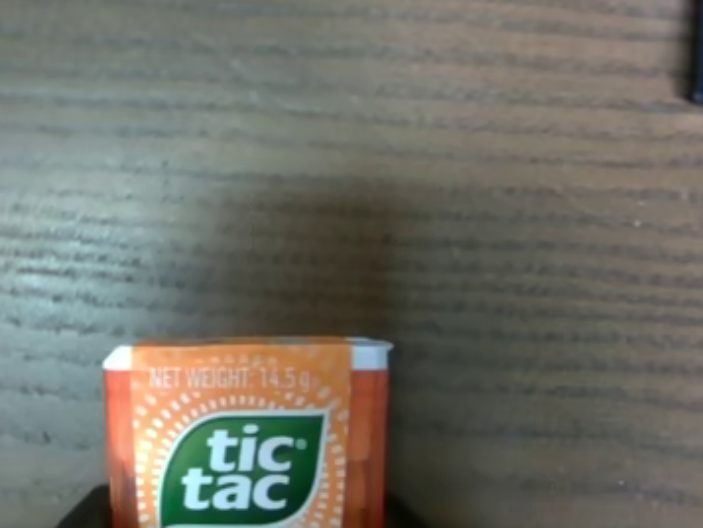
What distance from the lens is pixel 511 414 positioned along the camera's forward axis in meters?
0.105

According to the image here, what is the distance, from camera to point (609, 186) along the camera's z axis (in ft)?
0.360

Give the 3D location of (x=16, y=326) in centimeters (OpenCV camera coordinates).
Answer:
(-5.0, 0.9, 8.9)

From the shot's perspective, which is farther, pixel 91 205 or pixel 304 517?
pixel 91 205

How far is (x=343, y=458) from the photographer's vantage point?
0.242 ft

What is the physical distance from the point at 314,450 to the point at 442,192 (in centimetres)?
4.8

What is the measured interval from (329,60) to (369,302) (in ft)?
0.124

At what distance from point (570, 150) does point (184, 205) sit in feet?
0.200

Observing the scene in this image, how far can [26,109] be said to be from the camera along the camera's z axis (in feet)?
0.299

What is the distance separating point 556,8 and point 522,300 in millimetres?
46

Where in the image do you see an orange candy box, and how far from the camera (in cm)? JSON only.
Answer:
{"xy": [249, 503], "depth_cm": 7.1}

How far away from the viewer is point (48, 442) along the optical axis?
0.089 m

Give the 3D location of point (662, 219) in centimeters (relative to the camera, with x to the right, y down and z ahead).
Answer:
(4.8, -0.7, 11.2)

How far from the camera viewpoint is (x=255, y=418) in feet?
0.235

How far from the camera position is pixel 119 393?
0.228 ft

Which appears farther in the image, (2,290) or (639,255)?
(639,255)

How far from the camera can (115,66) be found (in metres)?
0.094

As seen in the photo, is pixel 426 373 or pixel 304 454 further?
pixel 426 373
